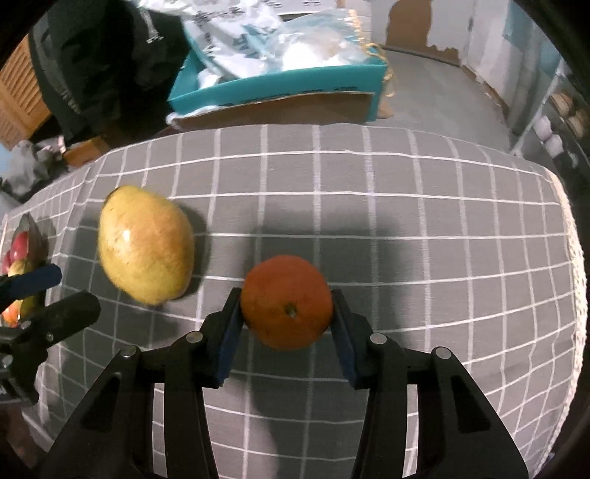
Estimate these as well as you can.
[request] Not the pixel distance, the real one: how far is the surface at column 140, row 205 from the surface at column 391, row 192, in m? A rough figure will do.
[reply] 0.17 meters
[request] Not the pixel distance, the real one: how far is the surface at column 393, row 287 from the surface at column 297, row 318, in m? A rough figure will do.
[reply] 0.09 meters
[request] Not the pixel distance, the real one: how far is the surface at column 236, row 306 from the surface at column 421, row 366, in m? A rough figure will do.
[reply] 0.08 meters
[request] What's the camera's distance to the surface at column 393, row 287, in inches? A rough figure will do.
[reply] 5 inches
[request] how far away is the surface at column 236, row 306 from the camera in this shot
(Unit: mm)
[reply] 98 millimeters
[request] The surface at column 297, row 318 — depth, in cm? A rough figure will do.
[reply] 8 centimeters
